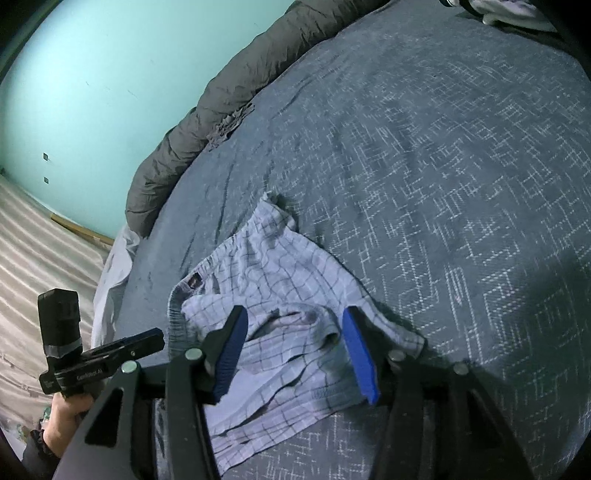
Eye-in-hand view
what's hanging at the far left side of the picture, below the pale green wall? it's a light beige curtain.
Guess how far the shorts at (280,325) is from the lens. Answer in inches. 6.4in
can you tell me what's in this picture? a crumpled light checkered garment lies on a dark grey patterned bed, with a blue-tipped gripper in front of it and a hand holding another black device at the left.
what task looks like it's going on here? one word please folding
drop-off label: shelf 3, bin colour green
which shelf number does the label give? the label says shelf 3.
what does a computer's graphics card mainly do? renders images for the display
